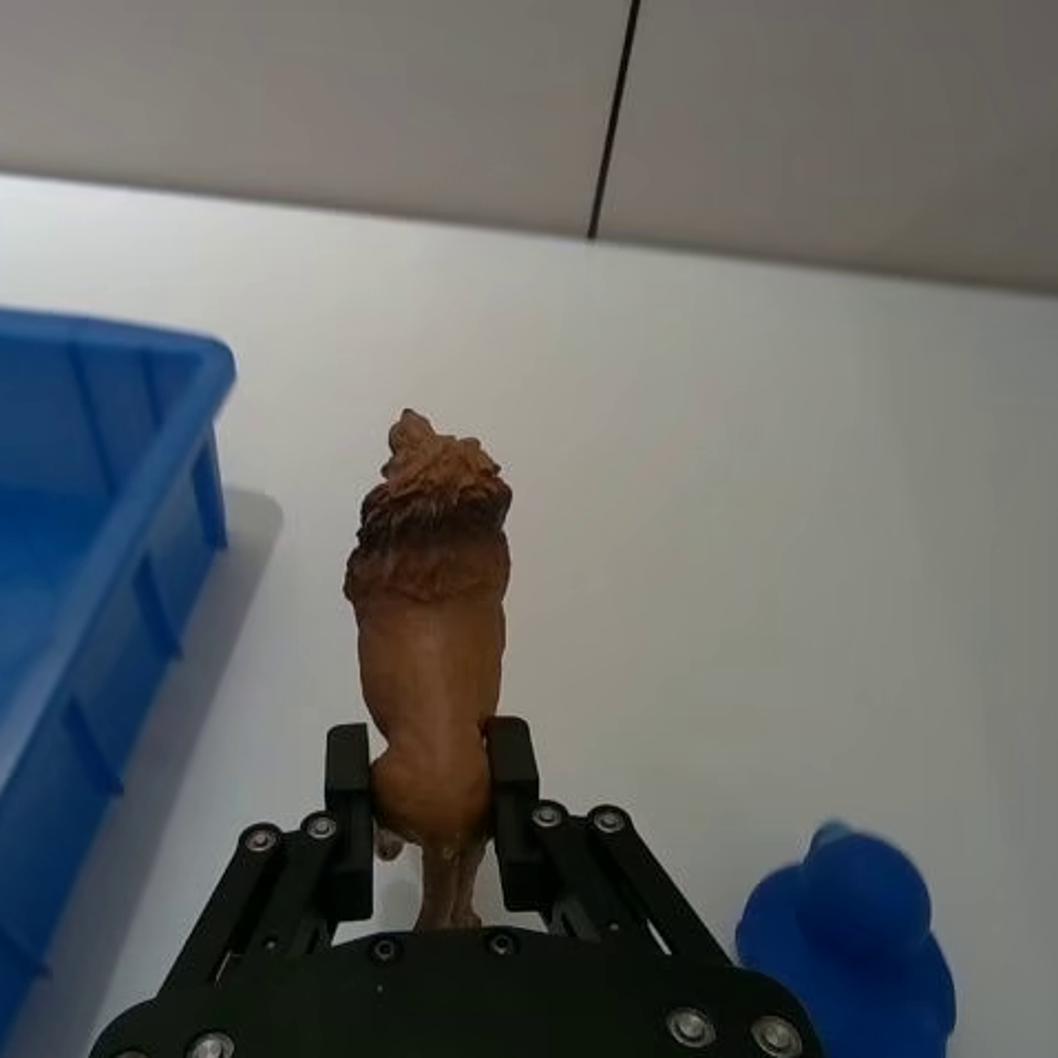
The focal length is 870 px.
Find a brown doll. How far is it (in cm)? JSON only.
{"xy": [429, 564], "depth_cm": 16.1}
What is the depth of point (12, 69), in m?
0.465
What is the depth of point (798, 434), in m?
0.361
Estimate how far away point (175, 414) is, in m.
0.243
